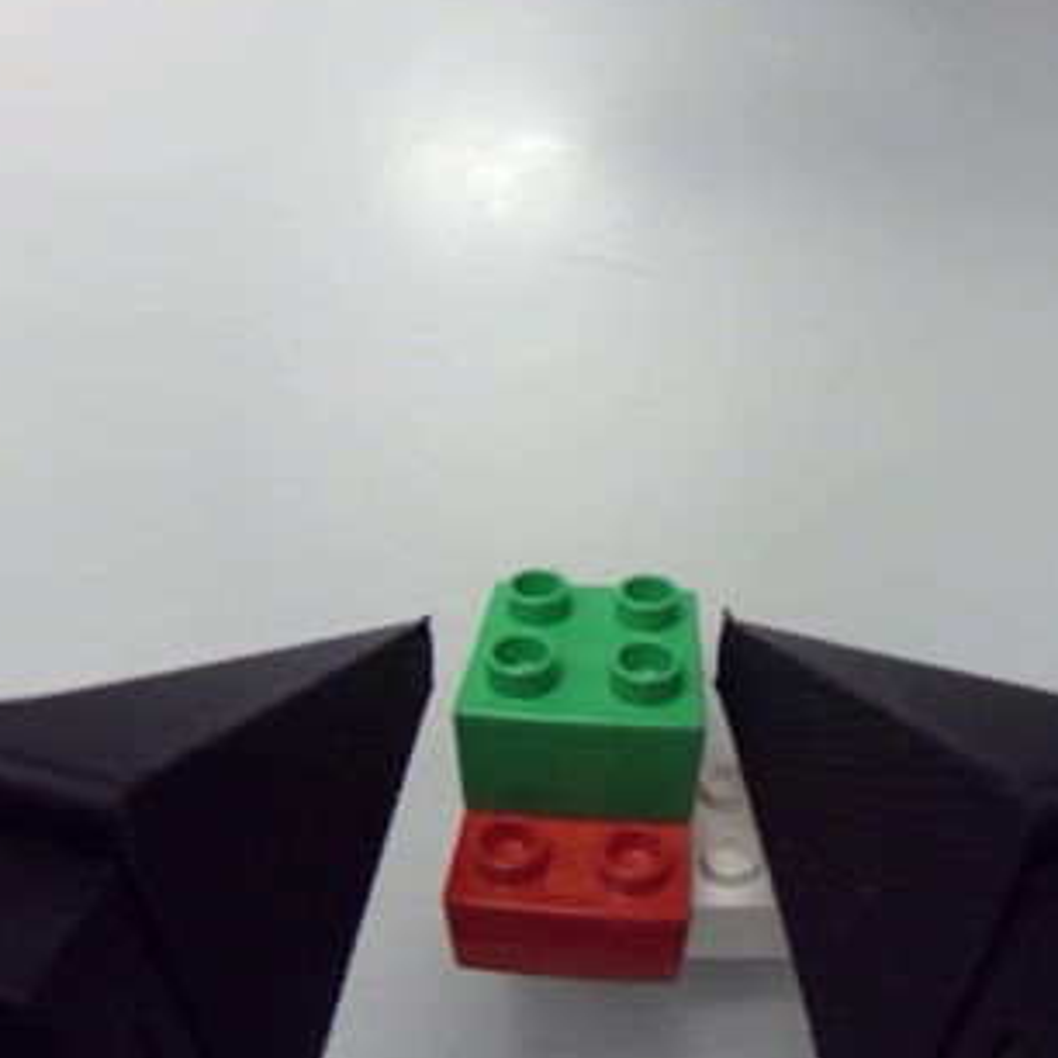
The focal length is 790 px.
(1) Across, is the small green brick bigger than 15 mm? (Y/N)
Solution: Y
